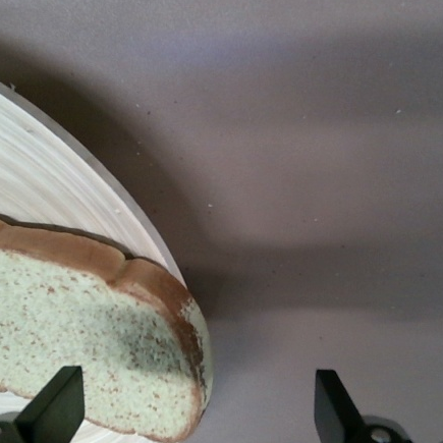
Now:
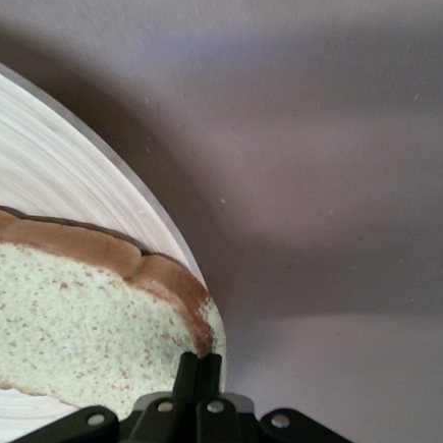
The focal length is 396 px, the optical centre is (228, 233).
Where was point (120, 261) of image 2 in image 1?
[104, 265]
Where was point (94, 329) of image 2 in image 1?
[81, 332]
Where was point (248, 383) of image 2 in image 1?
[233, 384]
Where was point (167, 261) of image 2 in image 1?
[149, 264]
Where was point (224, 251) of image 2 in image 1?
[211, 254]
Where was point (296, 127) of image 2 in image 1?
[283, 136]
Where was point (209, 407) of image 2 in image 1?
on the gripper
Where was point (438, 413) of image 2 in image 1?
[417, 419]
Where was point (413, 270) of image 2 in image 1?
[395, 278]
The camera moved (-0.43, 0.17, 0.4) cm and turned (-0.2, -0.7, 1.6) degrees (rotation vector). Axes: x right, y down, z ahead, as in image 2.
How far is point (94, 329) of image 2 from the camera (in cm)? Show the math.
Same point in image 1: (81, 332)
Lens distortion: small
Corrected for the turn = (81, 332) rotated by (0.2, 0.7, -1.6) degrees = (89, 334)
Shift in x = 89 − 94 = -5 px, too small to triangulate
Depth by eye ≈ 16.7 cm
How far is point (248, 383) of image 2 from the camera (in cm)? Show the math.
Same point in image 1: (233, 384)
Lens distortion: small
Corrected for the turn = (233, 384) rotated by (0.2, 0.7, -1.6) degrees = (242, 382)
Shift in x = 242 − 248 = -6 px, too small to triangulate
Depth by eye ≈ 24.0 cm
